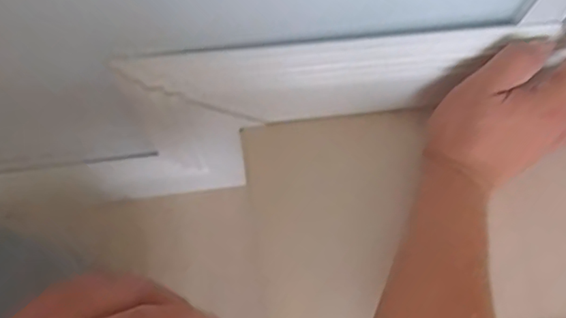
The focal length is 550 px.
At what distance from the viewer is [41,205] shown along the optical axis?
1.876ft

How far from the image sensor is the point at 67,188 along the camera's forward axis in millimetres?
545

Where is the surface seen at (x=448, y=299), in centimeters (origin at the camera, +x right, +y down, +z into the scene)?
(9.4, 8.0, 30.8)

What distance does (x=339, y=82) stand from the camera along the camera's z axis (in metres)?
0.391

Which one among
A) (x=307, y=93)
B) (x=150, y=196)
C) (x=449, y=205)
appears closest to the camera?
(x=449, y=205)

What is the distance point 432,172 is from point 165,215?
31.5 centimetres

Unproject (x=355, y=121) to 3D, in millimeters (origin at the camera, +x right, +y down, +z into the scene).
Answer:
(58, -29, 431)

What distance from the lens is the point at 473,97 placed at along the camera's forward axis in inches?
14.34

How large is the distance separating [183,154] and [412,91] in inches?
8.84

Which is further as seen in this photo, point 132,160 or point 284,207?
point 132,160

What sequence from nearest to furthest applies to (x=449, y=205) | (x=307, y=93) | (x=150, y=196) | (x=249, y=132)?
1. (x=449, y=205)
2. (x=307, y=93)
3. (x=249, y=132)
4. (x=150, y=196)

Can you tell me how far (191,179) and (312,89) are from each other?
21.6 cm

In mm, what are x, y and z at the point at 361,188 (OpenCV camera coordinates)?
(60, 22, 421)

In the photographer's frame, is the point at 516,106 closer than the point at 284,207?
Yes

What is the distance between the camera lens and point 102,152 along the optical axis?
0.496 m

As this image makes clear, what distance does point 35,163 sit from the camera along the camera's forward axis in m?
0.502

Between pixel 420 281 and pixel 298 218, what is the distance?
12.8 cm

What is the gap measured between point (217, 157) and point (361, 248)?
182 mm

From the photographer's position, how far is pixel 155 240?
590mm

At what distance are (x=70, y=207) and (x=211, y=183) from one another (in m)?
0.148

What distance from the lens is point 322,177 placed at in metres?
0.430

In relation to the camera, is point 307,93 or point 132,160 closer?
point 307,93

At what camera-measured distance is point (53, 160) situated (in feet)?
1.642
